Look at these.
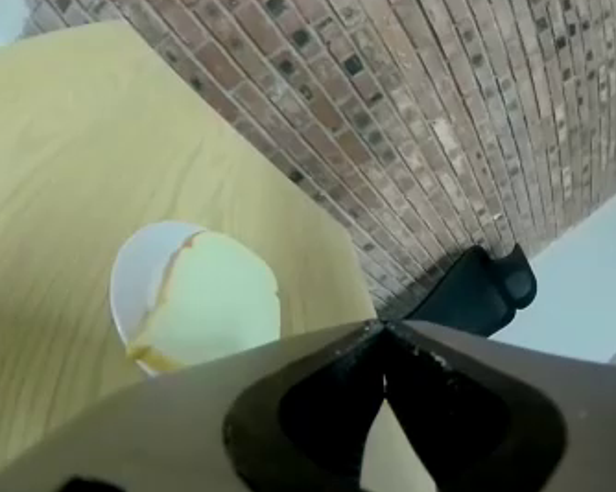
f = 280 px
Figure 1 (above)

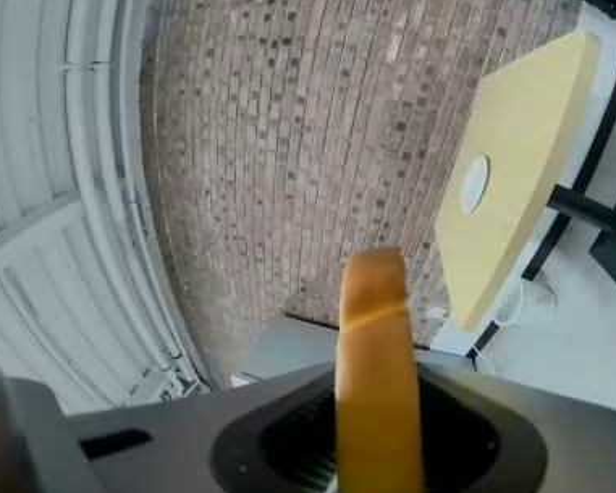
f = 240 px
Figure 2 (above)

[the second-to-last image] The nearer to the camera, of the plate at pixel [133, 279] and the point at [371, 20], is the plate at pixel [133, 279].
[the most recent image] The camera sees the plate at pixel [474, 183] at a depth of 53 cm.
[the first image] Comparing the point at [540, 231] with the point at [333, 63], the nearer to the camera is the point at [333, 63].
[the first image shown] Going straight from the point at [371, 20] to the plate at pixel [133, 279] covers 64 cm.
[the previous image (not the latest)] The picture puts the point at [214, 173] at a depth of 37 cm.
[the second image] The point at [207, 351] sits 281 cm from the camera.
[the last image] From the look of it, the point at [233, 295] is 201 cm from the camera.
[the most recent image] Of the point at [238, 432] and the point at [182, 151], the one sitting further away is the point at [182, 151].
